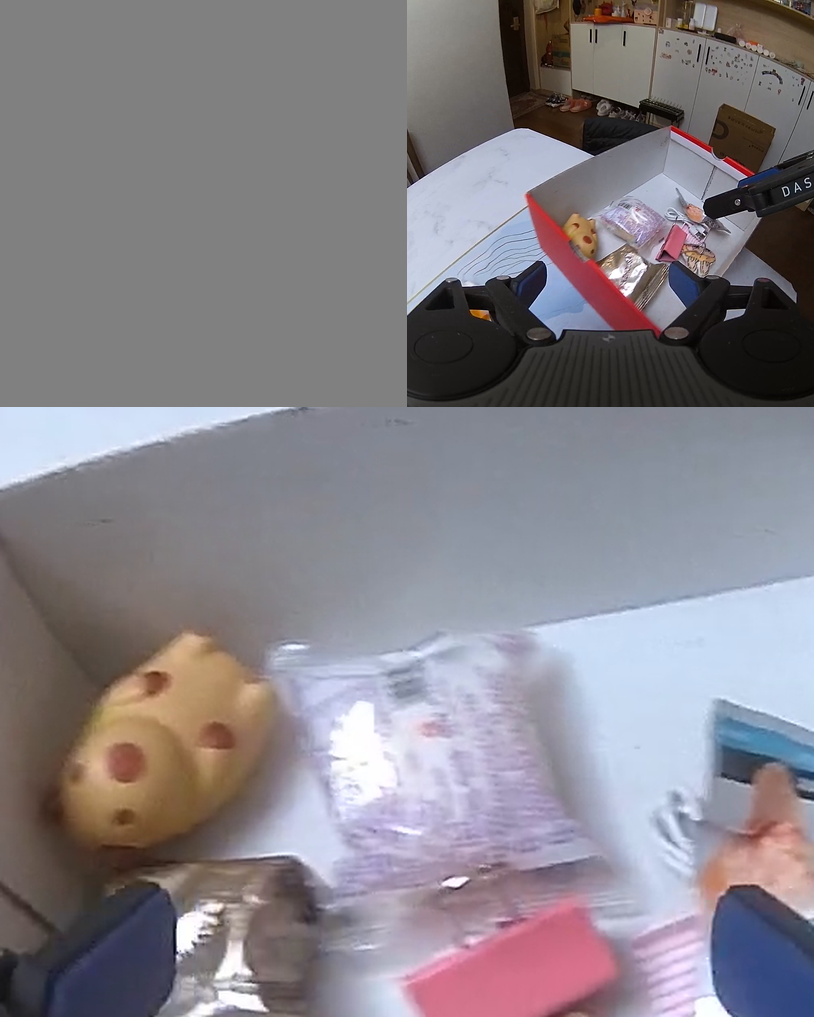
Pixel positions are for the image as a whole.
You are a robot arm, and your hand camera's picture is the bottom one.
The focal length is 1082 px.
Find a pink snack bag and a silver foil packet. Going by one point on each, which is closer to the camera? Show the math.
Pink snack bag: at (438, 768), depth ≈ 28.7 cm
Silver foil packet: at (227, 1007), depth ≈ 25.8 cm
Compare the depths: 25.8 < 28.7
Closer: silver foil packet
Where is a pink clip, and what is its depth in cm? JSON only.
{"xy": [510, 971], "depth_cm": 26.5}
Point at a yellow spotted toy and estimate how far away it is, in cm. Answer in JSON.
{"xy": [170, 739], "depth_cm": 30.8}
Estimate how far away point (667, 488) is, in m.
0.318
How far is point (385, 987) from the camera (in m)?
0.296
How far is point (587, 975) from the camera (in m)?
0.263
